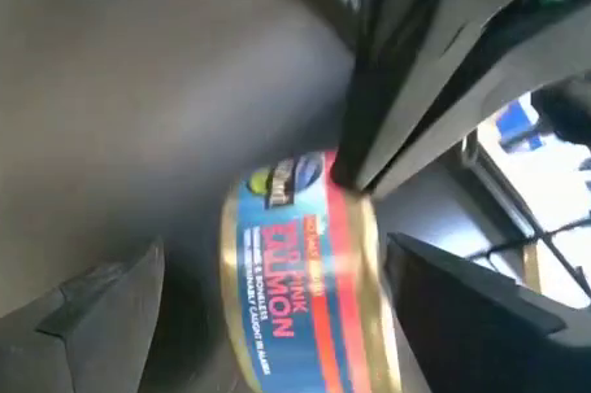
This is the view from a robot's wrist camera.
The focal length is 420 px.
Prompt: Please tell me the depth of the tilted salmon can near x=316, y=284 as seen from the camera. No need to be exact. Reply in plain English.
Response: 4 in from the camera.

